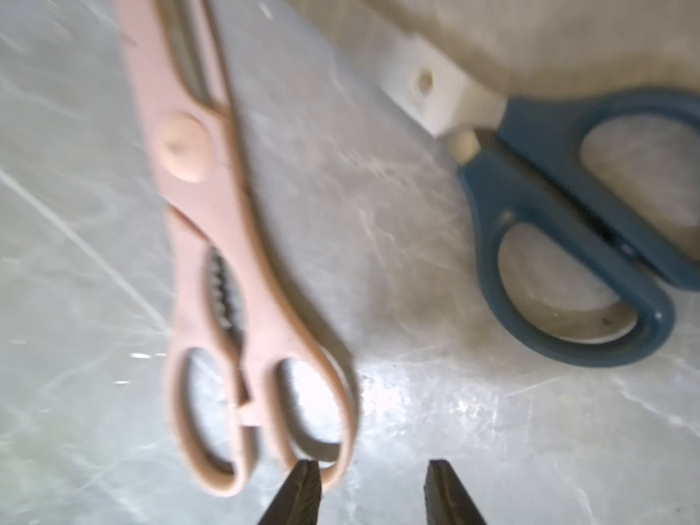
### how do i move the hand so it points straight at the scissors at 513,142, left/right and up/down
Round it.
right: 4 centimeters, up: 8 centimeters

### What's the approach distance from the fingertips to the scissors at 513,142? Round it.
3 centimeters

